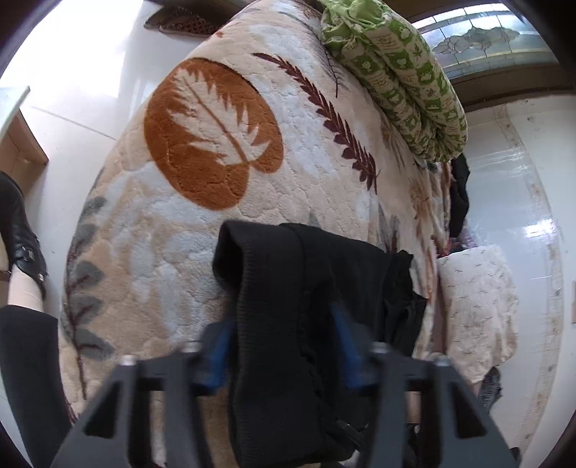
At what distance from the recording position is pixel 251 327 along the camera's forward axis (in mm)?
93

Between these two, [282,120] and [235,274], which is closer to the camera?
[235,274]

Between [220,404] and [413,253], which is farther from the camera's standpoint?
[413,253]

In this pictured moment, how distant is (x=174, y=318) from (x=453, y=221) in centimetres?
75.2

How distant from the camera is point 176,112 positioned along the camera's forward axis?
0.124 meters

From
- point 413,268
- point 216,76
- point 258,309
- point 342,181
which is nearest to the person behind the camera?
point 258,309

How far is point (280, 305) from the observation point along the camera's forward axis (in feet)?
0.331

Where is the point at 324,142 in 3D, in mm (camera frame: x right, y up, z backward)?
(42, 111, -211)

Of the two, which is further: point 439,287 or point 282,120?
point 439,287

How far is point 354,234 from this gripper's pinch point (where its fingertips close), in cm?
13.0

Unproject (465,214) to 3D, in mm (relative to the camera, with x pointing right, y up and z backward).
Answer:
(589, 107, -537)

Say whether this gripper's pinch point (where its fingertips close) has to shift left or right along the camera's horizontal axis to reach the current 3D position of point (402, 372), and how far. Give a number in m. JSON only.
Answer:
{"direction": "right", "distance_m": 0.043}

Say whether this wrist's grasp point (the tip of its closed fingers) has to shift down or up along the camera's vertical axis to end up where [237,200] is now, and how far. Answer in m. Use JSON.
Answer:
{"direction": "up", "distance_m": 0.066}

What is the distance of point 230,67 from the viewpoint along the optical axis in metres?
0.151

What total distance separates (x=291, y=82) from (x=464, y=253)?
627mm

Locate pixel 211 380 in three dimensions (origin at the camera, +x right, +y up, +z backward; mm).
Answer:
(-27, -50, -68)

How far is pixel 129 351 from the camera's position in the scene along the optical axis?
0.092 metres

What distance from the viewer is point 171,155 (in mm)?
120

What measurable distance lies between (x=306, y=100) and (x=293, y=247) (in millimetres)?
182

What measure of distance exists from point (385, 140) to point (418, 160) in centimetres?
24.7

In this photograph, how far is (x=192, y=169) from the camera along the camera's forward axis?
0.127 m

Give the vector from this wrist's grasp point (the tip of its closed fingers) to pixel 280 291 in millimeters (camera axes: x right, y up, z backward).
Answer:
(-2, 14, 29)

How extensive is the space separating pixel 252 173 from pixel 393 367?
144mm

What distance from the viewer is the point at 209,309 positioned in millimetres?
123

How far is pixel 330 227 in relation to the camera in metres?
0.201

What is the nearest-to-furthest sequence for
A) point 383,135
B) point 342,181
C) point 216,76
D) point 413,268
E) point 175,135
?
1. point 175,135
2. point 216,76
3. point 342,181
4. point 383,135
5. point 413,268

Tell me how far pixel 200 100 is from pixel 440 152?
59.5 centimetres
